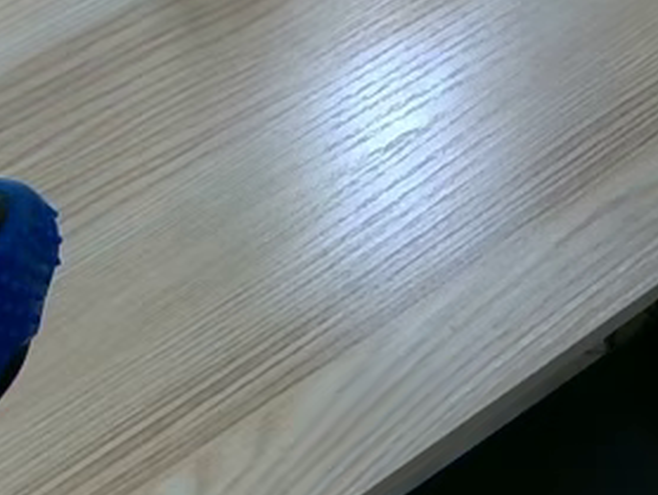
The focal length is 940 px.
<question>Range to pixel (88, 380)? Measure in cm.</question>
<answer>28.4 cm</answer>
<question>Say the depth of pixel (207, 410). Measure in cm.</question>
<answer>27.5 cm</answer>
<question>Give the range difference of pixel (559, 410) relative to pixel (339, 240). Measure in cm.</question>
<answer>20.0 cm</answer>
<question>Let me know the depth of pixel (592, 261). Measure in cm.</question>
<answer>28.3 cm</answer>
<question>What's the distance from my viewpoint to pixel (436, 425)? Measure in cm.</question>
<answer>26.6 cm</answer>
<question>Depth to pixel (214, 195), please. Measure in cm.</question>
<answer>30.8 cm</answer>
